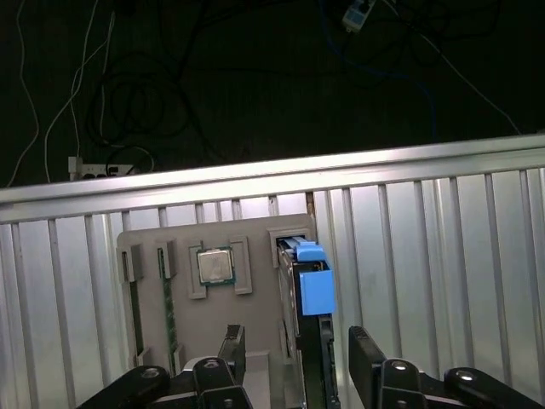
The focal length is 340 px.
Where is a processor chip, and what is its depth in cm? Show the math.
Pixel: (215, 260)
Endpoints: (198, 268), (233, 264)
Span in pixels = √((233 − 198)² + (268 − 264)²) = 35 px
True span ≈ 3.6 cm
Depth = focal length × true span ÷ span in pixels = 340 × 3.6 ÷ 35 = 35.0 cm
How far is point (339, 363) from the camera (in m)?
0.367
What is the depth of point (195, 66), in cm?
119.0
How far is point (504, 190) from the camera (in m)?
0.371
